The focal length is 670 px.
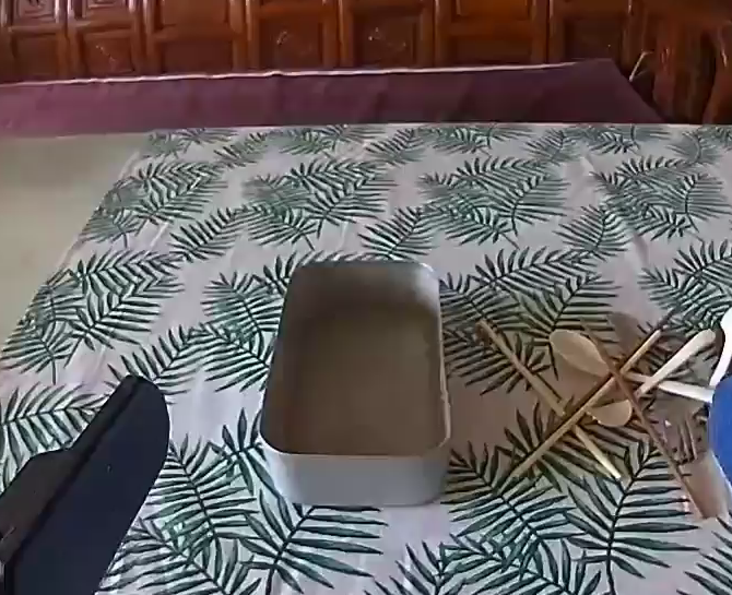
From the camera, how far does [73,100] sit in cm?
139.2

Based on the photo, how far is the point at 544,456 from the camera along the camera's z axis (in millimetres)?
454

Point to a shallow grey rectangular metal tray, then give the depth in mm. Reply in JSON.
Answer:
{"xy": [354, 384], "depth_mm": 522}

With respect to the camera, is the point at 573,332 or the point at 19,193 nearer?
the point at 573,332

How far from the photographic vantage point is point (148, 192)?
79.3 centimetres

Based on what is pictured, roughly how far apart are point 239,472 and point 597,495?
0.799ft

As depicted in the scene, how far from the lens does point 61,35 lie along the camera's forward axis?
150.7 centimetres

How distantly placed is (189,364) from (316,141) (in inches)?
17.29

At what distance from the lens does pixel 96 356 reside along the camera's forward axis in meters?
0.56

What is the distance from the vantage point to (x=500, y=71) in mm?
1366

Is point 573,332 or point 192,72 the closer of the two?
point 573,332

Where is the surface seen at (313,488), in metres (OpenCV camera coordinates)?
(-0.035, 0.123, 0.419)

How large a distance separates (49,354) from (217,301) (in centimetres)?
16.6

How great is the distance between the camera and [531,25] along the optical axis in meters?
1.42

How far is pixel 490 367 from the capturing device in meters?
0.53

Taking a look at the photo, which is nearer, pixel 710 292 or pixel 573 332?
pixel 573 332

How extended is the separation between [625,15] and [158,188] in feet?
3.82

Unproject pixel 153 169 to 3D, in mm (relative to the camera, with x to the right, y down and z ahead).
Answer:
(-281, -159, 839)
